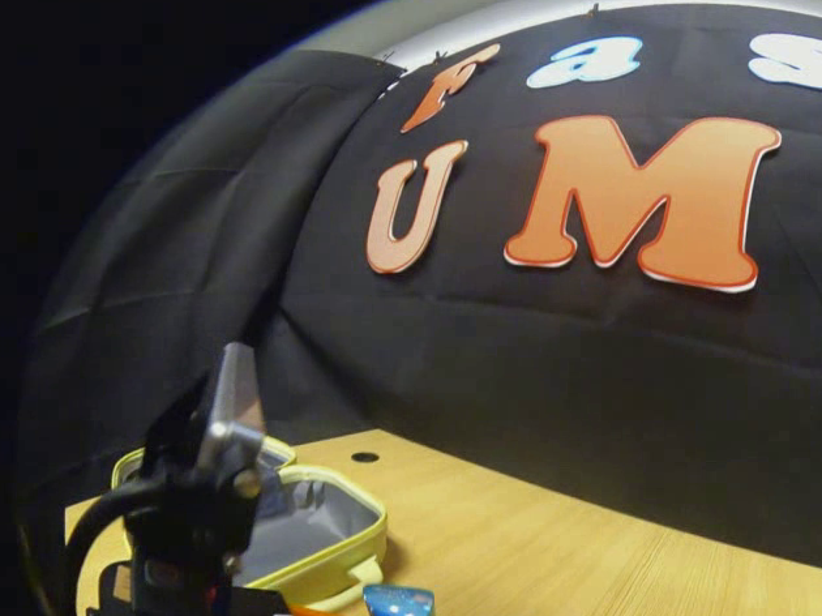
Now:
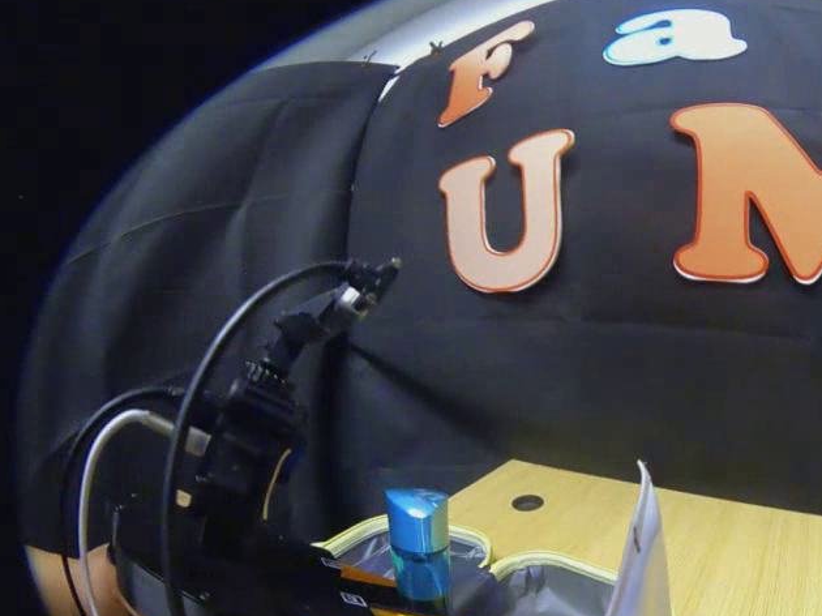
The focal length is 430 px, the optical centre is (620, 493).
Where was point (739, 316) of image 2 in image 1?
[551, 297]
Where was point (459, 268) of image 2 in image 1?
[369, 251]
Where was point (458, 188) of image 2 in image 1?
[388, 185]
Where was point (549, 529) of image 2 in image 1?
[365, 475]
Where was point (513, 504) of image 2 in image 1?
[353, 456]
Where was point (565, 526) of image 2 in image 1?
[379, 477]
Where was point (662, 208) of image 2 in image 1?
[509, 204]
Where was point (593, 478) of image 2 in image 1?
[433, 452]
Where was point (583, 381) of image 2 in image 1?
[428, 354]
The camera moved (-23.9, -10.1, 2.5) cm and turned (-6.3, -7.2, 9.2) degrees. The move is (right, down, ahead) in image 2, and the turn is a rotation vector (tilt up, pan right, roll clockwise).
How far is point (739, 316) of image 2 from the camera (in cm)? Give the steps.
Same point in image 1: (551, 297)
Lens distortion: too large to triangulate
Estimated depth ≈ 49.9 cm
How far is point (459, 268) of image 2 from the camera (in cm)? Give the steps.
Same point in image 1: (369, 251)
Lens distortion: too large to triangulate
Estimated depth ≈ 59.0 cm
